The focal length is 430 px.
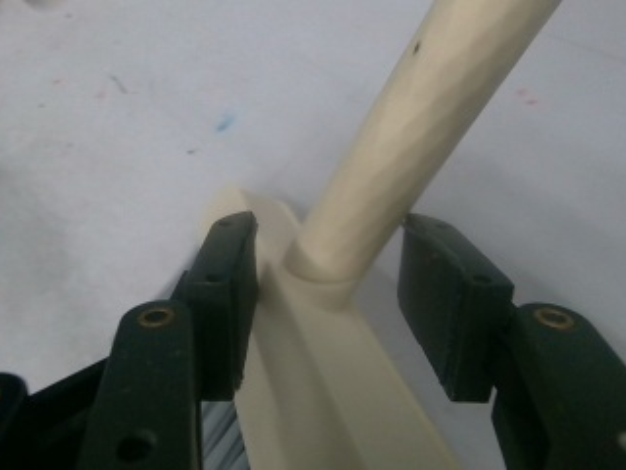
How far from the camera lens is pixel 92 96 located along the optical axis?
0.830ft

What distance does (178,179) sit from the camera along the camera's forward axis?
0.211 meters

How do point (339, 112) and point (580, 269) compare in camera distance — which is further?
point (339, 112)

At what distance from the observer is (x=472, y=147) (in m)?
0.178

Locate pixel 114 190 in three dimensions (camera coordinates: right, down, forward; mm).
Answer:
(-105, -23, 219)

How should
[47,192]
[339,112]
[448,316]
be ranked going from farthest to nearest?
[47,192]
[339,112]
[448,316]

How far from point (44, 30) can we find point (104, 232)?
0.626ft

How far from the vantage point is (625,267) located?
0.484ft

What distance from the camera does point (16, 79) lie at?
0.282m

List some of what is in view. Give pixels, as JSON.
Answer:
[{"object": "stick", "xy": [409, 126]}]

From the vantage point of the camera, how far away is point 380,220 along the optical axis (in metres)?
0.100

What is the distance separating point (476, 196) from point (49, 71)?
0.914 feet

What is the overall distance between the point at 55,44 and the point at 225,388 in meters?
0.309

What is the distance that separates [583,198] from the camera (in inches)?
6.29

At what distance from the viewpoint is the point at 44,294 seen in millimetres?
205

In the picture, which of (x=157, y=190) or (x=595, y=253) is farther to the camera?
(x=157, y=190)

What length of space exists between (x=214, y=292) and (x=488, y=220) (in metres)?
0.125

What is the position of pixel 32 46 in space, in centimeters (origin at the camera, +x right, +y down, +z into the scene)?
(-20.0, -13.4, 29.2)
